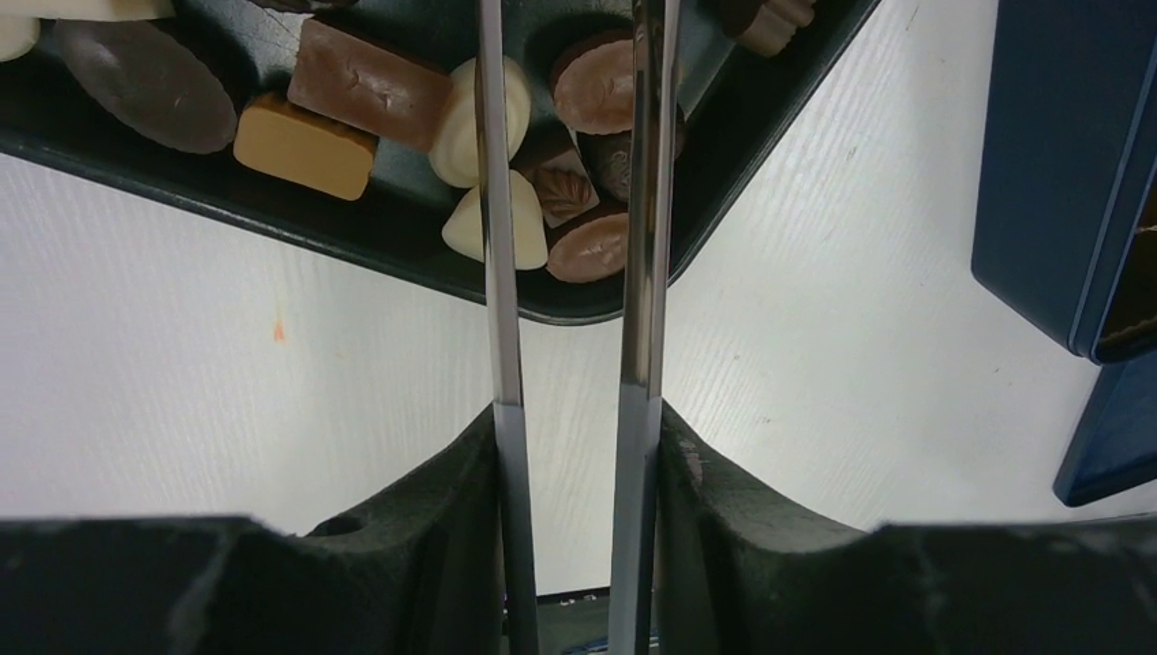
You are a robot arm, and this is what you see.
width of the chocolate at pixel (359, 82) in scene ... 2.0 cm
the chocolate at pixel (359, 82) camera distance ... 14.4 cm
